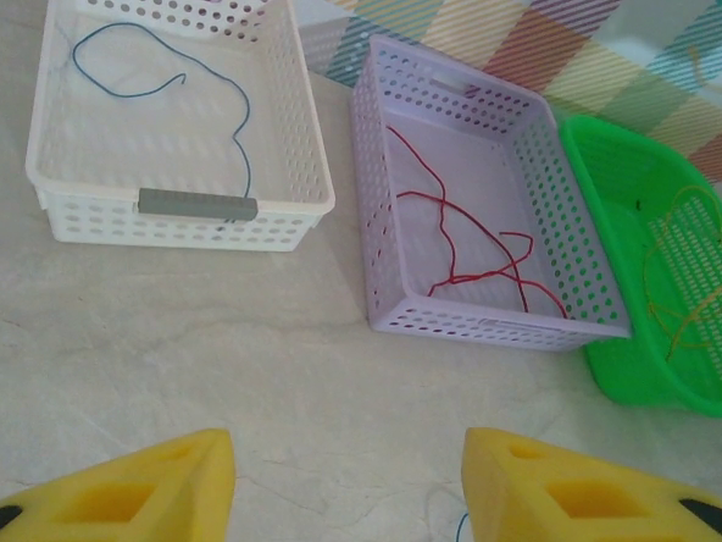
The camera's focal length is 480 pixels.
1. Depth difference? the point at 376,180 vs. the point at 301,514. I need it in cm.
The point at 376,180 sits 12.0 cm further back.
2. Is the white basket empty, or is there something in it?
Not empty, a wire inside
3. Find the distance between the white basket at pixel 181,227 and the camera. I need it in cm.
Maybe 35.8 cm.
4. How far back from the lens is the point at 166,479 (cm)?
The depth is 6.9 cm.
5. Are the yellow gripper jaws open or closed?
The gripper is open, with its jaws spread apart.
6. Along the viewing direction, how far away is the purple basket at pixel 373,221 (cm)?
It's about 44.6 cm away.
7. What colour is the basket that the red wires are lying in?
Purple
